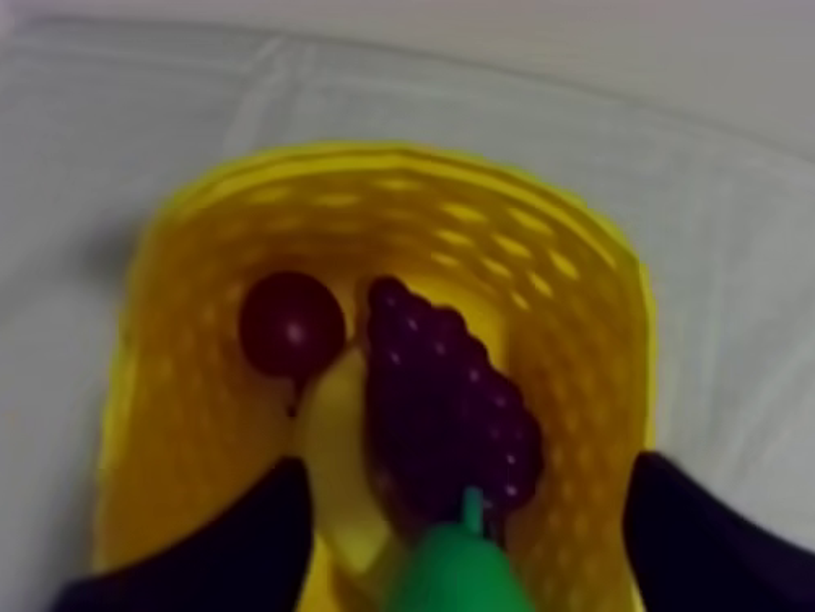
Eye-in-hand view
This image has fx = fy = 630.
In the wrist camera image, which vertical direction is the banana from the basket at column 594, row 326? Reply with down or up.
down
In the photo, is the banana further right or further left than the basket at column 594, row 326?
left
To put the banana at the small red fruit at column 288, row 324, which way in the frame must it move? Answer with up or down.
up
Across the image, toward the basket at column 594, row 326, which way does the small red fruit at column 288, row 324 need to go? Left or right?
right
